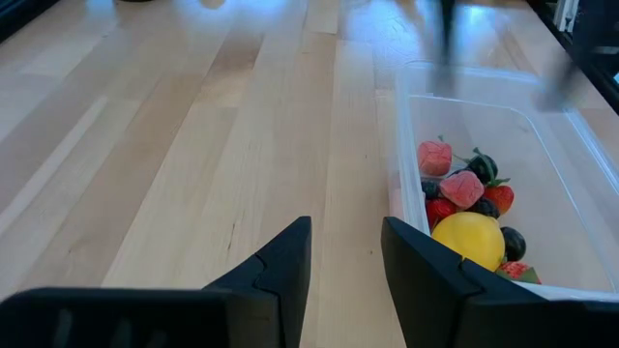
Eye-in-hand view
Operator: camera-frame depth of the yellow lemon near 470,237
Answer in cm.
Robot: It's 21.9 centimetres away.
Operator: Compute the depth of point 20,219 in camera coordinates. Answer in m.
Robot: The camera is 0.229 metres from point 20,219.
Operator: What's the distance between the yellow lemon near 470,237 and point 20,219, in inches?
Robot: My estimate is 12.9 inches.
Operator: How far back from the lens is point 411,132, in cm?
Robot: Roughly 24.1 centimetres from the viewpoint.
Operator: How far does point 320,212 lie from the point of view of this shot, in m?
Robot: 0.257 metres or so.
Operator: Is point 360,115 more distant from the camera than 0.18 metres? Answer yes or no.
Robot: yes
